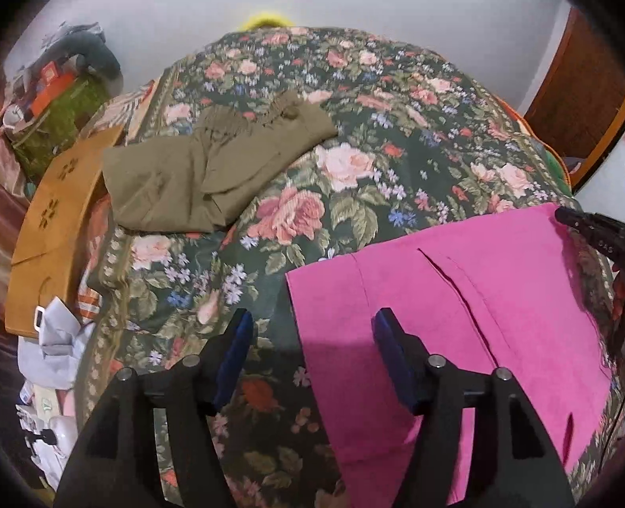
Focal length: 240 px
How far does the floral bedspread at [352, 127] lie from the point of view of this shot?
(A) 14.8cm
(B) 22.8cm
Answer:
B
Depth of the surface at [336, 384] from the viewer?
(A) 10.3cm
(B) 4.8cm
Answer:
A
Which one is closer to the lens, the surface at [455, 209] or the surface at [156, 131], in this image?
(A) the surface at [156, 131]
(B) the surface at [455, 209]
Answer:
B
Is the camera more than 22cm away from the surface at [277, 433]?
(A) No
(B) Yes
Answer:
A
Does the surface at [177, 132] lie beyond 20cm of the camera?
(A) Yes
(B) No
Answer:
A
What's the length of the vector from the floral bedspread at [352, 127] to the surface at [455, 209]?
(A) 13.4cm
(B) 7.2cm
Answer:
A
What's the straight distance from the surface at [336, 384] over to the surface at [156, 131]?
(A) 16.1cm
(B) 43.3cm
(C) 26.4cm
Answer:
B
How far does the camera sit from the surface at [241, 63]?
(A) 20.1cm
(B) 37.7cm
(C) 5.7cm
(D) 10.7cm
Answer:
B
